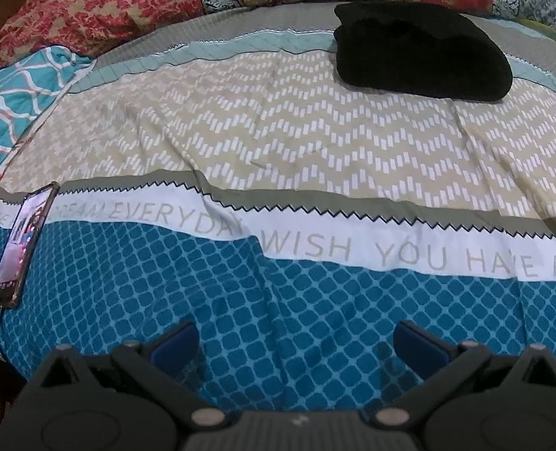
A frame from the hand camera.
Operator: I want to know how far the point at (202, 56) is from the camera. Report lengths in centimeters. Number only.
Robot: 42.2
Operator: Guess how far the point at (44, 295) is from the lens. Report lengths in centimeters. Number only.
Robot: 19.8
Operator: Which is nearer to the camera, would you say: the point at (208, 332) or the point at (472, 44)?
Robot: point at (208, 332)
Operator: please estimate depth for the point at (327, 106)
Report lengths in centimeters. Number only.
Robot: 29.5
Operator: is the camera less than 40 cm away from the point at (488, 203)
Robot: Yes
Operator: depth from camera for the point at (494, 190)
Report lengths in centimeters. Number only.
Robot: 20.9
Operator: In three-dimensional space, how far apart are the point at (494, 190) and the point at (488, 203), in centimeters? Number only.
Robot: 1.9
